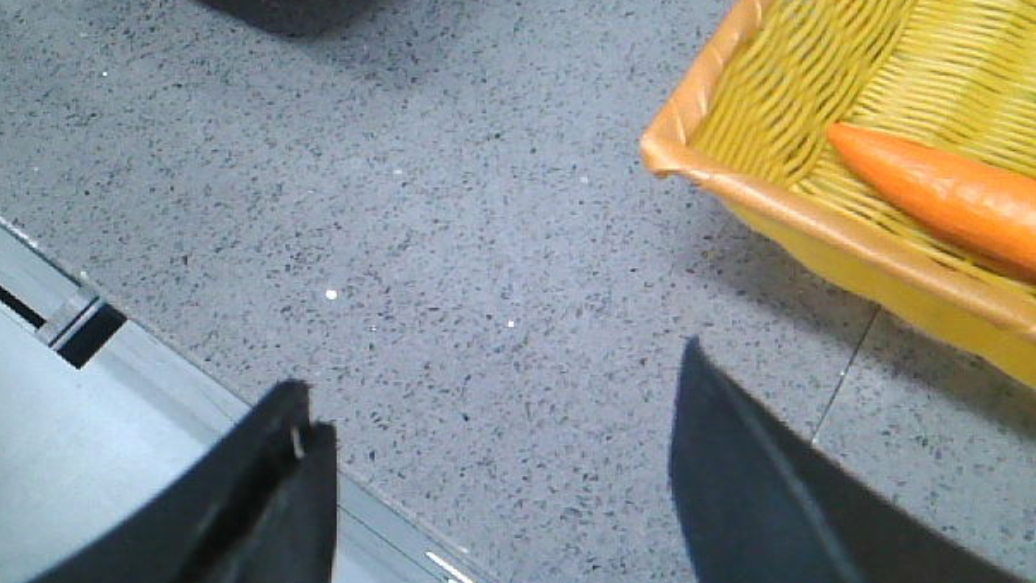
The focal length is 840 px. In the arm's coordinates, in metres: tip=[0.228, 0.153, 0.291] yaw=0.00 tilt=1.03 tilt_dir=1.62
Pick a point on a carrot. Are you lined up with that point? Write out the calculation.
Carrot: at (976, 205)
Spot straight below the gripper: below the picture
Offset right in the picture ≈ 0.147 m
Offset up in the picture ≈ 0.124 m
Picture right, in the arm's axes = (cos(yaw), sin(yaw)) = (cos(0.00), sin(0.00)) = (1.000, 0.000)
Picture up, in the arm's axes = (-sin(yaw), cos(yaw)) = (0.000, 1.000)
Move = offset right × picture right + offset up × picture up = 0.147 × (1.000, 0.000) + 0.124 × (0.000, 1.000) = (0.147, 0.124) m
New position = tip + move = (0.228, 0.153) + (0.147, 0.124) = (0.375, 0.277) m
Length of the move = √(0.147² + 0.124²) = 0.192 m
Lined up (within 0.02 m)? 0.192 ≥ 0.02, so no
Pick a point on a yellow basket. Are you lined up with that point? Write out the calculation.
Yellow basket: at (885, 18)
Spot straight below the gripper: below the picture
Offset right in the picture ≈ 0.153 m
Offset up in the picture ≈ 0.232 m
Picture right, in the arm's axes = (cos(yaw), sin(yaw)) = (cos(0.00), sin(0.00)) = (1.000, 0.000)
Picture up, in the arm's axes = (-sin(yaw), cos(yaw)) = (0.000, 1.000)
Move = offset right × picture right + offset up × picture up = 0.153 × (1.000, 0.000) + 0.232 × (0.000, 1.000) = (0.153, 0.232) m
New position = tip + move = (0.228, 0.153) + (0.153, 0.232) = (0.381, 0.385) m
Length of the move = √(0.153² + 0.232²) = 0.278 m
Lined up (within 0.02 m)? 0.278 ≥ 0.02, so no
